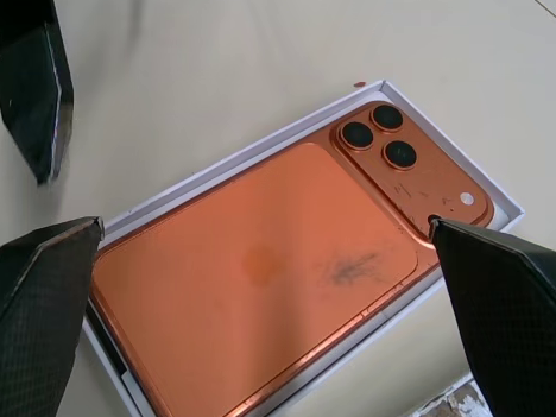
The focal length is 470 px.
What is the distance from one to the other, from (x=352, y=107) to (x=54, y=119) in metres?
0.157

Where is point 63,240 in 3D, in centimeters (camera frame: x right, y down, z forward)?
(-3.7, 0.6, 7.8)

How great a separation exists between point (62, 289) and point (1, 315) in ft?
0.064

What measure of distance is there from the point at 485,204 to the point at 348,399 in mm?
109

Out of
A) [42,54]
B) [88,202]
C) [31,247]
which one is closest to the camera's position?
[31,247]

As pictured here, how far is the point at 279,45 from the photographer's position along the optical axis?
273 mm

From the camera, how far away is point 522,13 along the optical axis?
0.323 m

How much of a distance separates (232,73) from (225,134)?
43mm

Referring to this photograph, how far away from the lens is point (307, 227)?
0.667 ft

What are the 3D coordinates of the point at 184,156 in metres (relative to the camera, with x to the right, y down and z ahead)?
(-0.046, -0.026, 0.225)

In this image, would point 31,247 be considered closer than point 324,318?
Yes

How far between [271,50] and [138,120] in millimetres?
91

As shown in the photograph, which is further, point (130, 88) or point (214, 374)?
point (130, 88)

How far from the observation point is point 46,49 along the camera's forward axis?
0.140 m

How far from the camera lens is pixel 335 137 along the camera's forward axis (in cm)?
22.8

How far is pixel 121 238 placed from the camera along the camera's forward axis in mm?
189

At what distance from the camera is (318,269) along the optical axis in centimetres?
19.4

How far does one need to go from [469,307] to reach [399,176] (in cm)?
13.9

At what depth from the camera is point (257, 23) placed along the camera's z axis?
27.9cm

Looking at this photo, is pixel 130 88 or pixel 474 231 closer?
pixel 474 231

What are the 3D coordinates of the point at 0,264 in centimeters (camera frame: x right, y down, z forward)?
(-4.1, 0.8, 6.6)

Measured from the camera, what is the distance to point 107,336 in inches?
6.72

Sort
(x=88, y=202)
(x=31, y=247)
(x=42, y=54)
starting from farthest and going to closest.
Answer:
1. (x=88, y=202)
2. (x=42, y=54)
3. (x=31, y=247)
